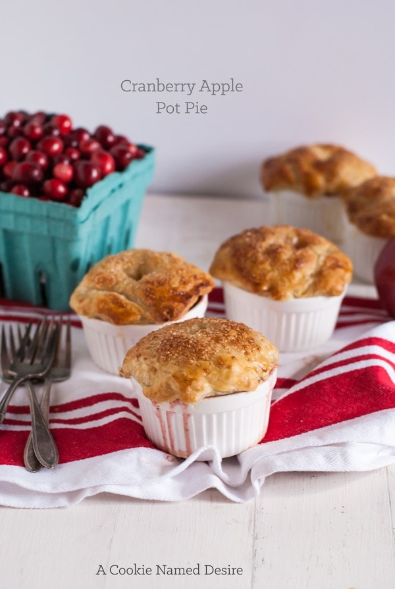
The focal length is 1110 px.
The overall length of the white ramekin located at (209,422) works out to 8.1 centimeters.
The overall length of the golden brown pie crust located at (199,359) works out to 10.1 centimeters.
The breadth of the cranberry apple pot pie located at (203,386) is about 9.8 centimeters.
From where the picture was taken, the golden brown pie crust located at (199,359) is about 71.1 centimeters away.
